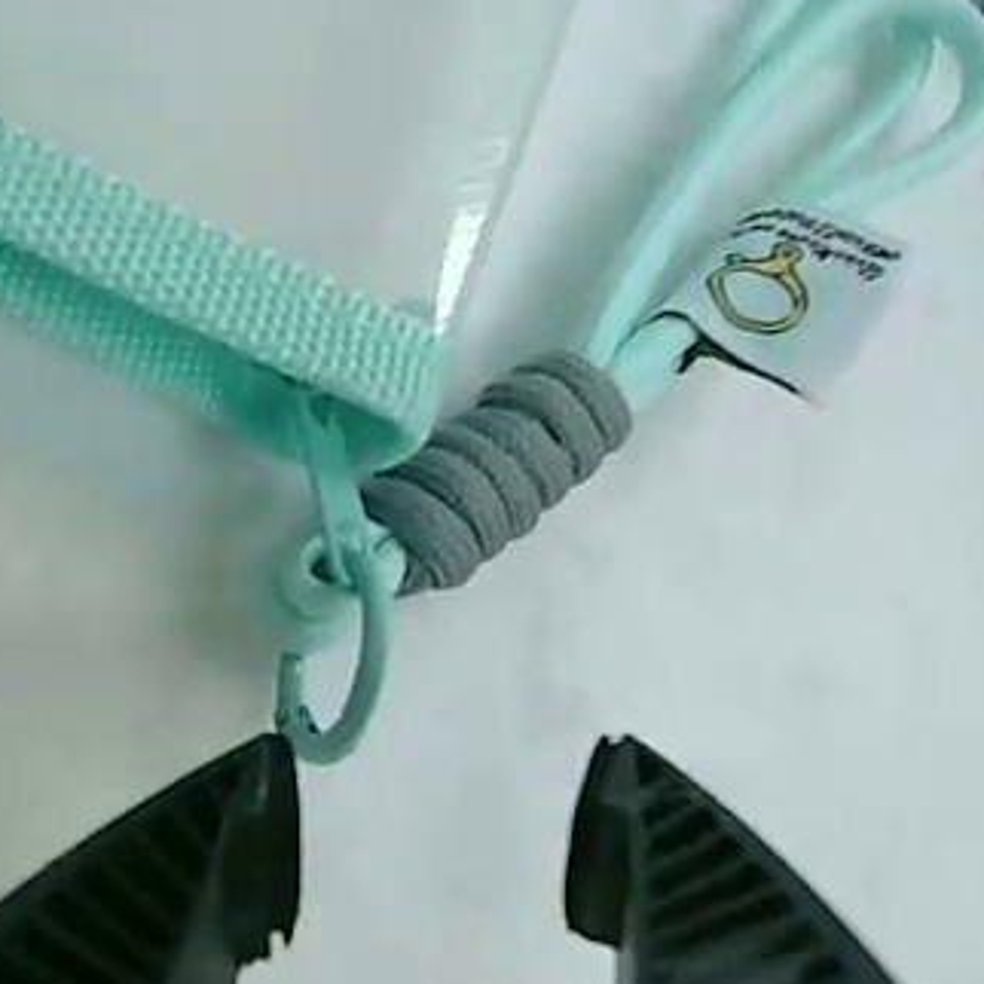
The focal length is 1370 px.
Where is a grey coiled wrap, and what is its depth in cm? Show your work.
Location: (508, 462)
Opposite edges: (453, 420), (534, 524)
Span in the image = √((534 - 453)² + (524 - 420)²) = 132 px
True span ≈ 1.6 cm
Depth = focal length · true span / span in the image = 1370 · 1.6 / 132 = 16.6 cm
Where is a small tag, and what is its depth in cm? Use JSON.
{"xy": [796, 291], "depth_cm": 18.7}
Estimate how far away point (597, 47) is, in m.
0.194
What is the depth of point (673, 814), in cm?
12.3
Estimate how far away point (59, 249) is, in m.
0.141
